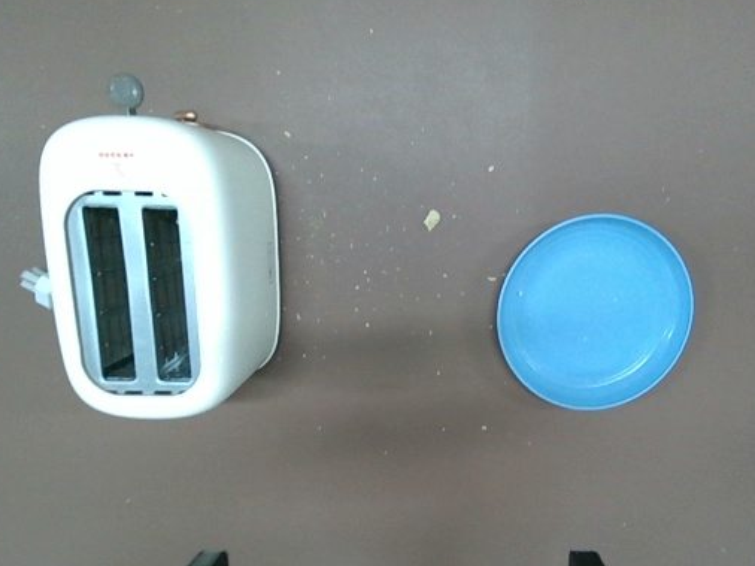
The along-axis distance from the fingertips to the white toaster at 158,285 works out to 28 cm.
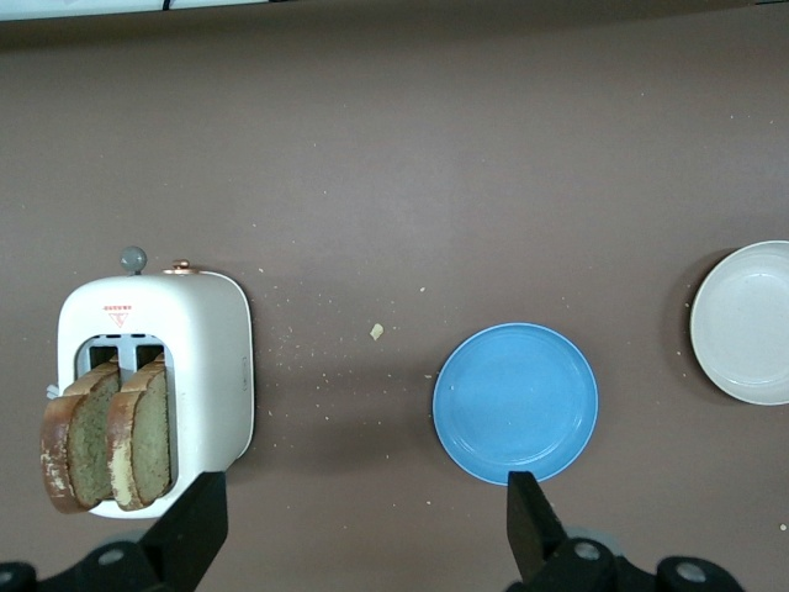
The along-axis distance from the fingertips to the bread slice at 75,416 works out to 20 cm.
